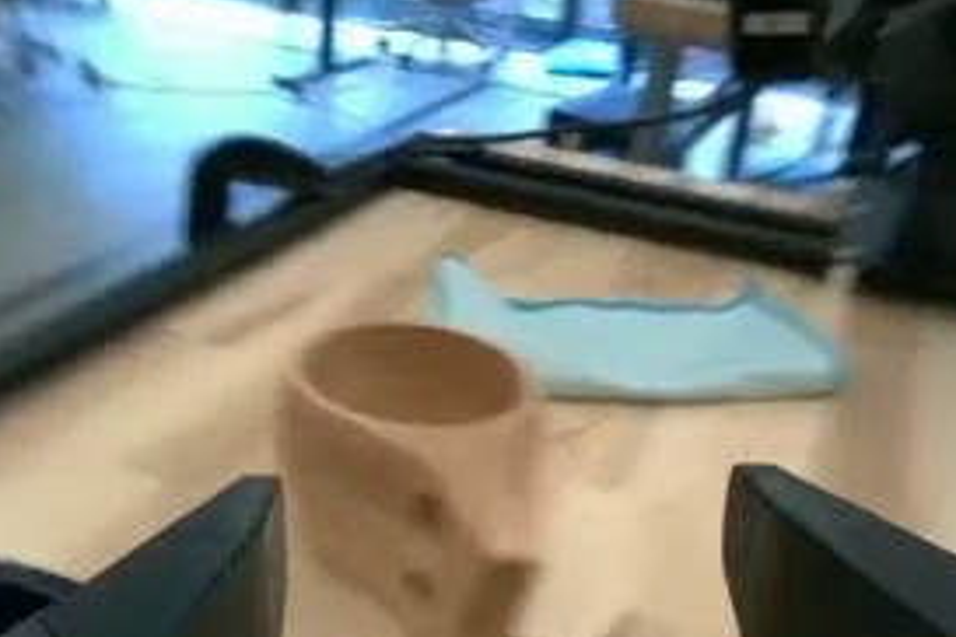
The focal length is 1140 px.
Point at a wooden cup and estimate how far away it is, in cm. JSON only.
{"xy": [449, 393], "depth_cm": 41.8}
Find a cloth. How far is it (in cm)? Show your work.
Pixel: (607, 348)
Opposite edges: (438, 323), (843, 357)
Size in pixels = √((843 - 438)² + (357 - 323)²) = 406 px
Physical size ≈ 20.6 cm
Distance from the camera = focal length · physical size / size in pixels = 1140 · 20.6 / 406 = 57.8 cm
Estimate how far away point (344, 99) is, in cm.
404.5
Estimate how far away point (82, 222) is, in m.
2.933
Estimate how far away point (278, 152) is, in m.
0.726
